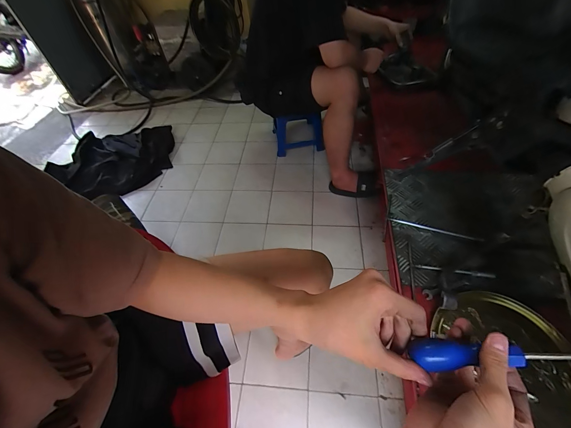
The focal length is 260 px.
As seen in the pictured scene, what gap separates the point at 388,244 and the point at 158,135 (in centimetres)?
149.0

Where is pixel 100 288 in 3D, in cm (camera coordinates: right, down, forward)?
(-19.4, 7.9, 27.6)

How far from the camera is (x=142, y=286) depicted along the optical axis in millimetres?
332

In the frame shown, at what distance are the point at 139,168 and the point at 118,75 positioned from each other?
4.029 feet

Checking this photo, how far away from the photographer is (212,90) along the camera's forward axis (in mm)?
1921

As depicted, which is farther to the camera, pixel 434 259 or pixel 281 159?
pixel 281 159

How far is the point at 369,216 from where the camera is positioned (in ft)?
3.79

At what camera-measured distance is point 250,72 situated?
1.27 meters

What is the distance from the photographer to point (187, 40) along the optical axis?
1785 mm

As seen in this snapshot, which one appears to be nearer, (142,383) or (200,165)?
(142,383)

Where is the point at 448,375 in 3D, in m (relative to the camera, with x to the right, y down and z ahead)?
(0.158, 0.157, 0.255)

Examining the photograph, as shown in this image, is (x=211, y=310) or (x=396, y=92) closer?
(x=211, y=310)

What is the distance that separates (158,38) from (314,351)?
219.2 cm

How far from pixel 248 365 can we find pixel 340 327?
689 millimetres

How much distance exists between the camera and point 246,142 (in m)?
1.56

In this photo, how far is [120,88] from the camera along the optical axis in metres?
2.09

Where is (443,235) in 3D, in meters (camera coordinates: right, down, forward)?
(0.418, 0.056, 0.693)

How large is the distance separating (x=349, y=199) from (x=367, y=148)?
413 millimetres

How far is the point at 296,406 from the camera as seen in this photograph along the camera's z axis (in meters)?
0.76

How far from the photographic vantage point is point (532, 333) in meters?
0.53

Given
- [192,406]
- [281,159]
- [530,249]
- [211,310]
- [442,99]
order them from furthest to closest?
[281,159]
[442,99]
[530,249]
[192,406]
[211,310]

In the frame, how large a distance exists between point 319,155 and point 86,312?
128.9 centimetres

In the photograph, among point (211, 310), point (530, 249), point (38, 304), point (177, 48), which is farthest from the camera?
point (177, 48)
